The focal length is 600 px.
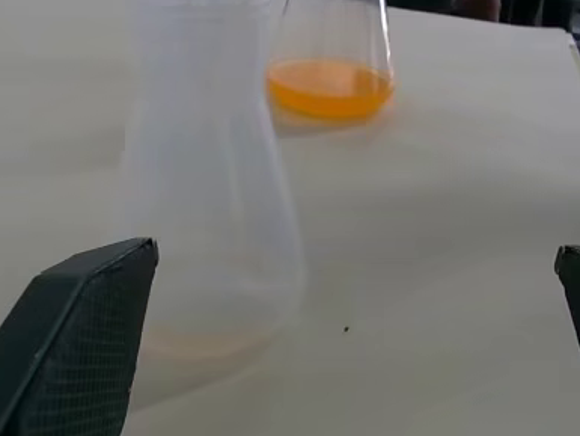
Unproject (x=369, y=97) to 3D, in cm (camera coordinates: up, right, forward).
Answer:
(8.3, 5.5, 40.8)

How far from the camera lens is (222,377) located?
0.694 feet

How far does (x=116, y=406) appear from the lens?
0.271 ft

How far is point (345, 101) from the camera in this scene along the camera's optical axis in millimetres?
405

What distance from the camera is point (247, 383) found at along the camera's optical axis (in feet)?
0.69

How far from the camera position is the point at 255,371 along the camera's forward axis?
216 mm

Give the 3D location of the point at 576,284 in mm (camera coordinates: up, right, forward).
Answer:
(-11, 47, 95)

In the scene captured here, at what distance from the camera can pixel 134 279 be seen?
9.1 centimetres

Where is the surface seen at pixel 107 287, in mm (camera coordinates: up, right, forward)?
(-9, -24, 80)

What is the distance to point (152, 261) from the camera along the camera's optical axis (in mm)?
101

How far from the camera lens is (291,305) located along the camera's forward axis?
0.812 feet

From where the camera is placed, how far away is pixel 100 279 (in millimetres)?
78
